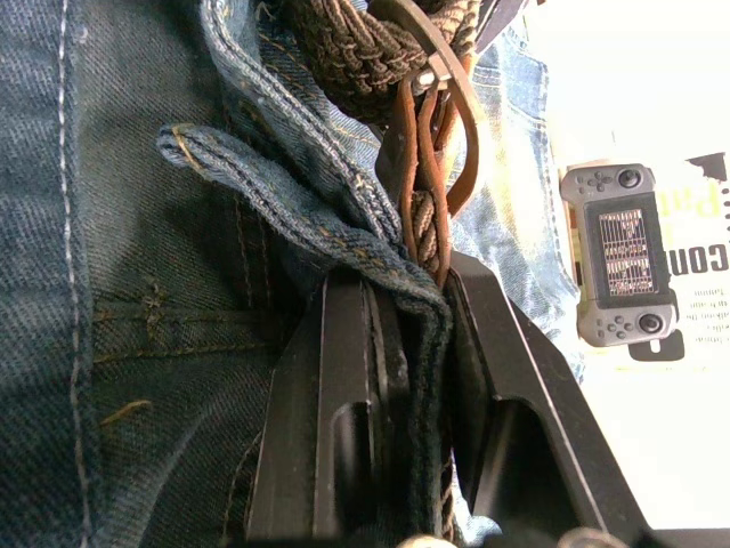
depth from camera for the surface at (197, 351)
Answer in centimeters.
9.1 cm
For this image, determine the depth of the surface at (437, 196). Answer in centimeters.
7.5 cm
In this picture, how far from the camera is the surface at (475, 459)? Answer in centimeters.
6.2 cm
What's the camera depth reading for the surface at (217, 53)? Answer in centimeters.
7.4 cm
